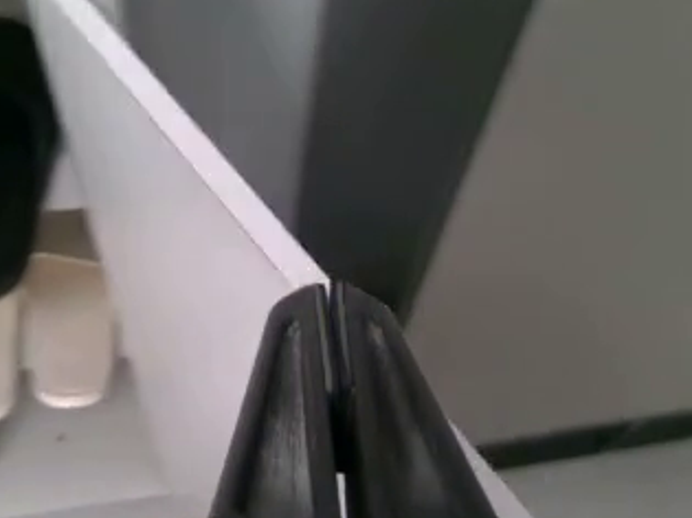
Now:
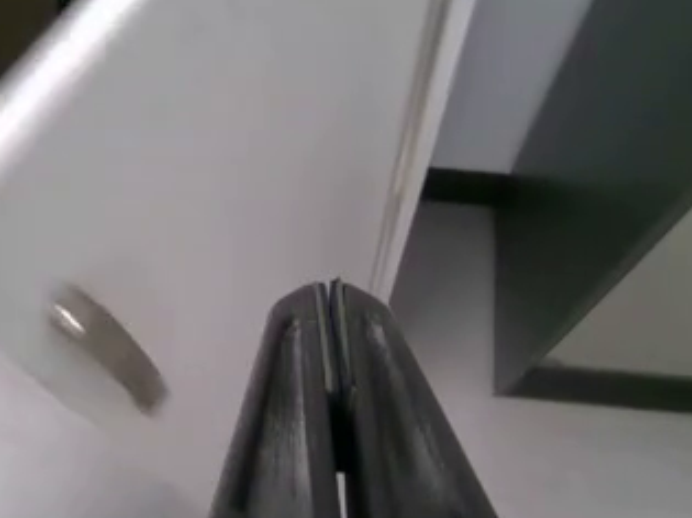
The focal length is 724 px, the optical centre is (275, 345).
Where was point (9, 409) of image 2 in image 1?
out of view
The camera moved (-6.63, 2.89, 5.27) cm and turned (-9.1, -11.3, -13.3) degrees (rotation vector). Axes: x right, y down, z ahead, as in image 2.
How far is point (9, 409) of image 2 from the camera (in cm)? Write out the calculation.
Match in image 1: out of view, so can't triangulate
Depth ≈ 105.3 cm
